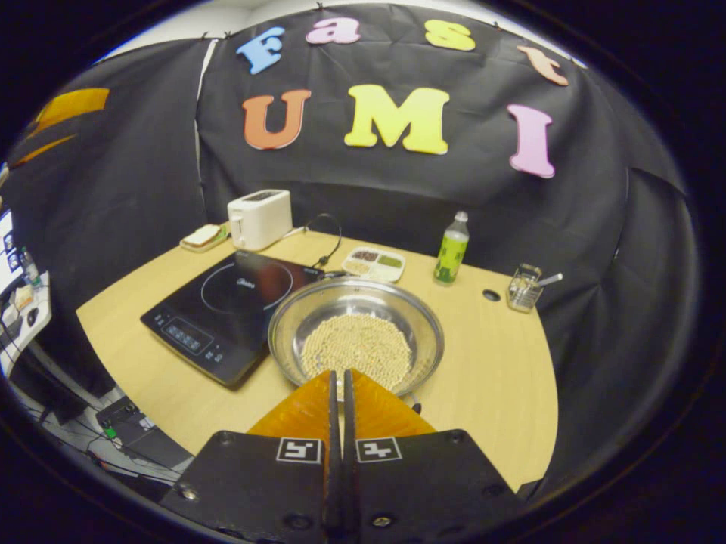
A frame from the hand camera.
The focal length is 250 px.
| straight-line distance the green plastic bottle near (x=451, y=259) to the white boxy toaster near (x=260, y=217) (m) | 0.537 |
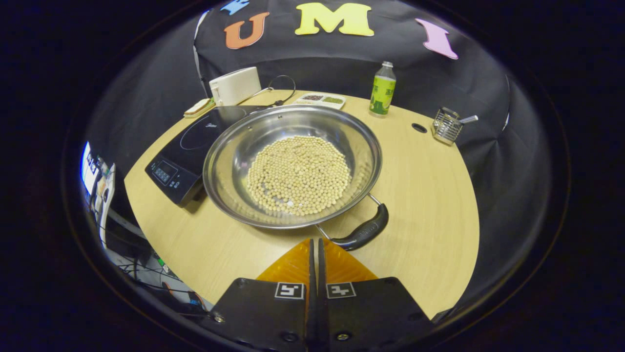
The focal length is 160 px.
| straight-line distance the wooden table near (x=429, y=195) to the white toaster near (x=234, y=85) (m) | 0.734 |
